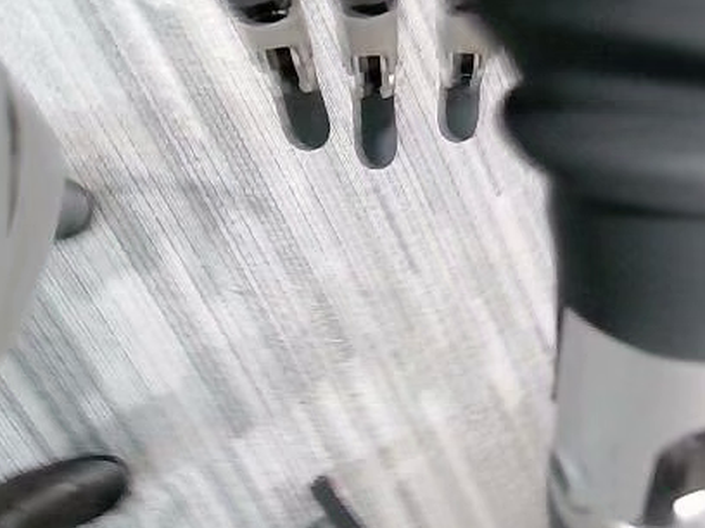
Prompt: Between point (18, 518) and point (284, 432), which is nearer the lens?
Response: Point (18, 518).

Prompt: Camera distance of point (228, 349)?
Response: About 23.6 in.

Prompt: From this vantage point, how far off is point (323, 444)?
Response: About 25.4 in.

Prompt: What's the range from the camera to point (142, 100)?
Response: About 21.6 in.

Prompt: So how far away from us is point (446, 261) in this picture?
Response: About 27.3 in.

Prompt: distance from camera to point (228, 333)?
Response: About 23.5 in.

